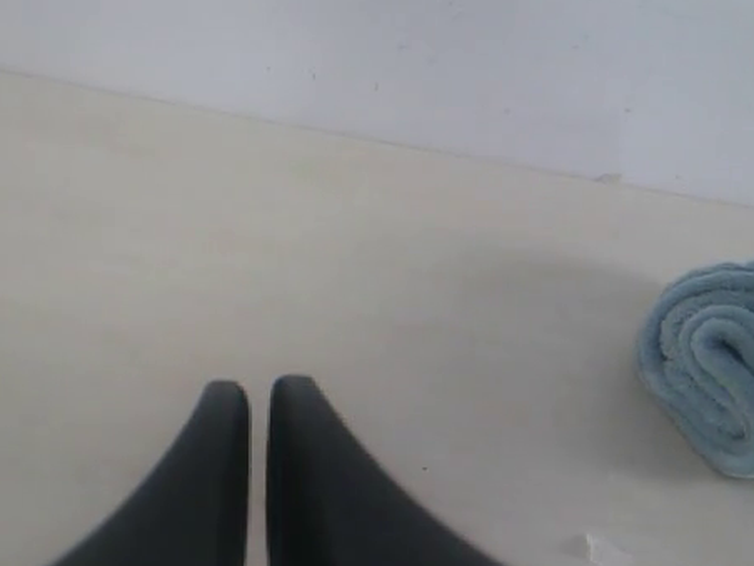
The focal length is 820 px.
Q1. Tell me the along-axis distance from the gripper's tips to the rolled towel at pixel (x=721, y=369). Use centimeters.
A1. Around 23.7 centimeters

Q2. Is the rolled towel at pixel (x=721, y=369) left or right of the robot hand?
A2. Right

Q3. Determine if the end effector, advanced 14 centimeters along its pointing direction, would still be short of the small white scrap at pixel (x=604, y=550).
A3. Yes

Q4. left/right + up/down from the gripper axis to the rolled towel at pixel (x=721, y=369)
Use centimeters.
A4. 21.0 centimeters right; 11.0 centimeters down

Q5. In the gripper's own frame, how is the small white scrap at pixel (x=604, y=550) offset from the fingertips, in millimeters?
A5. 145 millimeters right; 167 millimeters down; 184 millimeters forward

